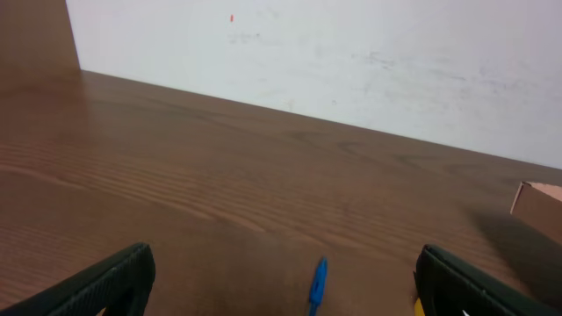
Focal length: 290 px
Prompt: Give the depth of the spot at pixel (x=154, y=90) relative to the camera. Give it in mm.
Response: 623 mm.

Prompt: How much distance separates the camera from the spot at pixel (x=488, y=271)? Give it in mm.
Response: 328 mm.

Prompt: What's the camera's distance to the spot at pixel (x=138, y=295)? Give it in mm.
Response: 86 mm.

